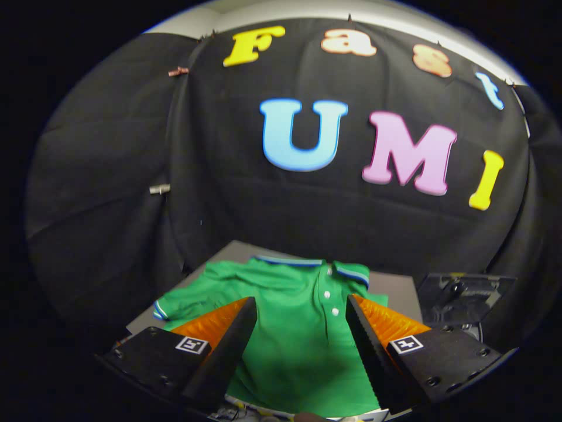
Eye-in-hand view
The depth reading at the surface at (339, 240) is 30 in.
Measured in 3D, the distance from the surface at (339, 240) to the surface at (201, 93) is 38 in.
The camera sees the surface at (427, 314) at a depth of 12 in.
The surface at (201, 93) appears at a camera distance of 25 in.
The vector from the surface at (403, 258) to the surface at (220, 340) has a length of 33 in.
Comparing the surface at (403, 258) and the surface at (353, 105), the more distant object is the surface at (403, 258).
